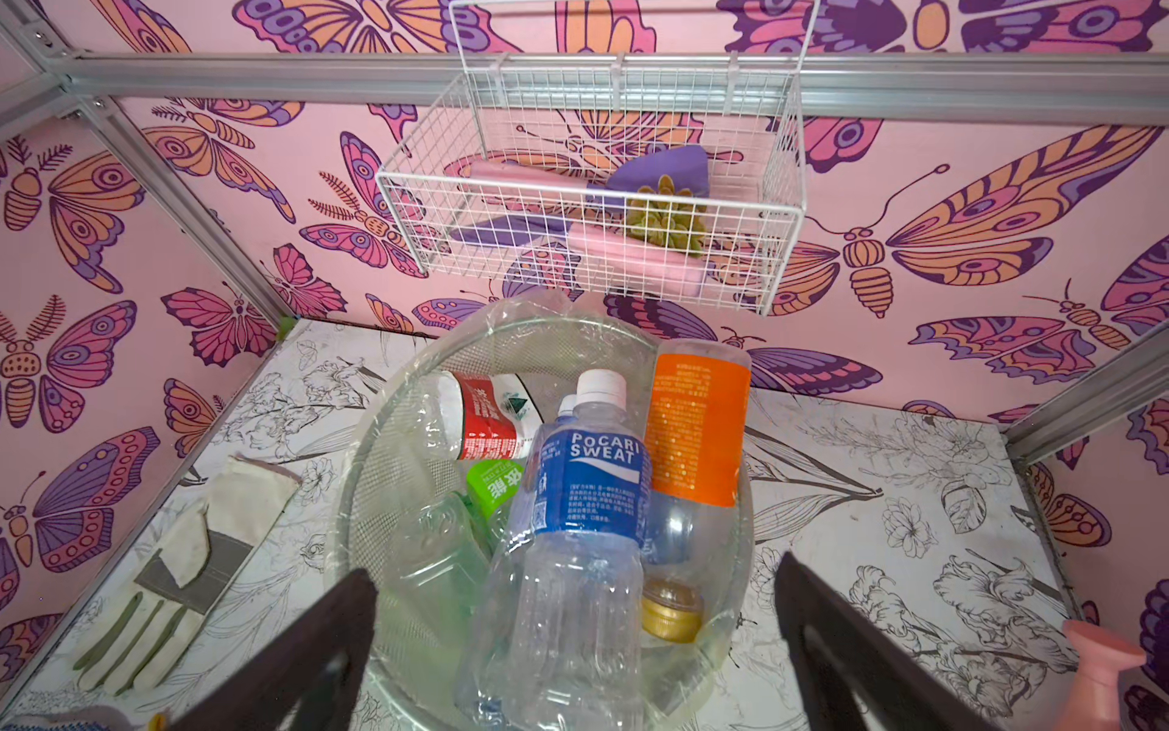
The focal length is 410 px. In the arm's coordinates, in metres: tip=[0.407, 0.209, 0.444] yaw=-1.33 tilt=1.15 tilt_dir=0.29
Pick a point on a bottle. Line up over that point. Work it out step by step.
Bottle: pixel (578, 526)
Going straight down, the gripper lands at: (601, 650)
Error right in the image ≈ -0.008 m
Error up in the image ≈ 0.043 m
Image right, in the arm's axes = (cos(yaw), sin(yaw)) = (cos(-1.33), sin(-1.33)) = (0.238, -0.971)
Image up, in the arm's axes = (-sin(yaw), cos(yaw)) = (0.971, 0.238)
Move = error right · image right + error up · image up = -0.008 · (0.238, -0.971) + 0.043 · (0.971, 0.238) = (0.040, 0.018) m
Goal = tip + move = (0.407, 0.209) + (0.040, 0.018) = (0.447, 0.227) m
Length of the move = √(0.040² + 0.018²) = 0.044 m
Lined up before the move (within 0.02 m)? 0.044 ≥ 0.02, so no
